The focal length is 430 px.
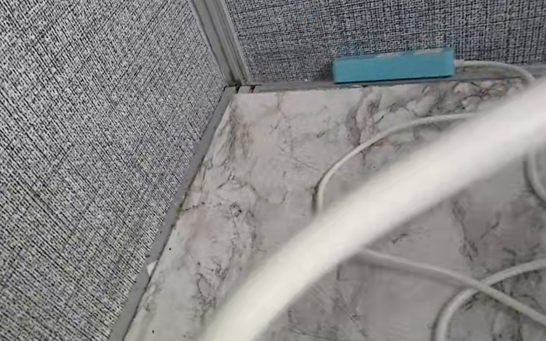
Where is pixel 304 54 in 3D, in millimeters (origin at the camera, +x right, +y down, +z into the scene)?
(45, -179, 728)

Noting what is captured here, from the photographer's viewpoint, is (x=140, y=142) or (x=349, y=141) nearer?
(x=140, y=142)

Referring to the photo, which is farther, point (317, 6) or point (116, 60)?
point (317, 6)

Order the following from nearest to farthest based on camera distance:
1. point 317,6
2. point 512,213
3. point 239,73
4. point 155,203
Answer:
1. point 512,213
2. point 155,203
3. point 317,6
4. point 239,73

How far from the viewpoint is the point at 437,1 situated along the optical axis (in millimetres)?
629

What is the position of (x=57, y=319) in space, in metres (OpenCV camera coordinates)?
(-0.239, 0.159, 0.442)

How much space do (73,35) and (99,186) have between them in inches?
6.88

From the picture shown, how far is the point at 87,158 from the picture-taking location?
475mm

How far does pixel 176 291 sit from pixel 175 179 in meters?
0.168

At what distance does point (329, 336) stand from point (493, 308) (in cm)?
13.9

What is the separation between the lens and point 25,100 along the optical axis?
390mm

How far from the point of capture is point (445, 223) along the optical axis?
1.642ft

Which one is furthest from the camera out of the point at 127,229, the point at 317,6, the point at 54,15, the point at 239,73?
the point at 239,73

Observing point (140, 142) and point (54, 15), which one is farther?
point (140, 142)

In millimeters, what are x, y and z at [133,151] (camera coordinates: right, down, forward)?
(-188, -23, 551)

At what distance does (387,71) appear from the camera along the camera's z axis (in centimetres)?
67.0

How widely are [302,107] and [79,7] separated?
1.133 feet

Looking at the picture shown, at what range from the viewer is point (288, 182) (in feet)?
1.886

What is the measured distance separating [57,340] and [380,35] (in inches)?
22.99

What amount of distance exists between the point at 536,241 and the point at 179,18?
0.489m

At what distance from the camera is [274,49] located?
2.401 ft

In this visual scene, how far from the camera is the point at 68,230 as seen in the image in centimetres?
45.5

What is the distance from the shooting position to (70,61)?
442 millimetres
